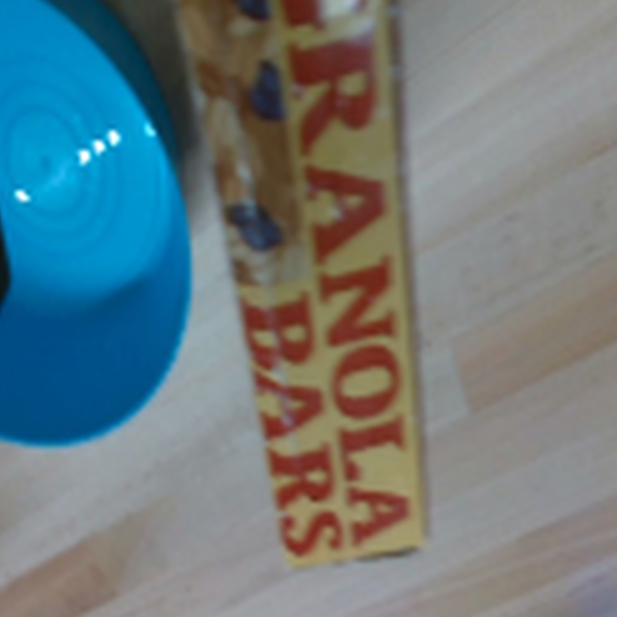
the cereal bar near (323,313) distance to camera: 11.2 cm.
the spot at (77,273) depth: 24.2 cm.
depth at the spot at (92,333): 24.0 cm.
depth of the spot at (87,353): 23.6 cm.
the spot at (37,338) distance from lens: 24.0 cm.
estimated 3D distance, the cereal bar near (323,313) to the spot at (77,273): 16.0 cm.
